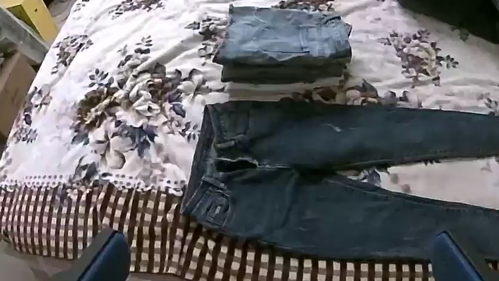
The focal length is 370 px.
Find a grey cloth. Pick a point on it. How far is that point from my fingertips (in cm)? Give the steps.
Where the fingertips would meet: at (279, 218), depth ≈ 13.1 cm
Grey cloth: at (269, 46), depth ≈ 86.4 cm
Ahead = object depth - fingertip depth = 86.4 - 13.1 = 73.3 cm
Right of the fingertips ≈ -2.7 cm
Down from the fingertips ≈ -21.9 cm
Distance = √(ahead² + right² + down²) = √(73.3² + (-2.7)² + (-21.9)²) = 76.5 cm
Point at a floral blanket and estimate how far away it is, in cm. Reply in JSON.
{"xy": [103, 137], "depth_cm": 87.6}
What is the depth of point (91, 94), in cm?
95.4
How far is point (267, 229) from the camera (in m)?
0.720
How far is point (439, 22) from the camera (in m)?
1.074
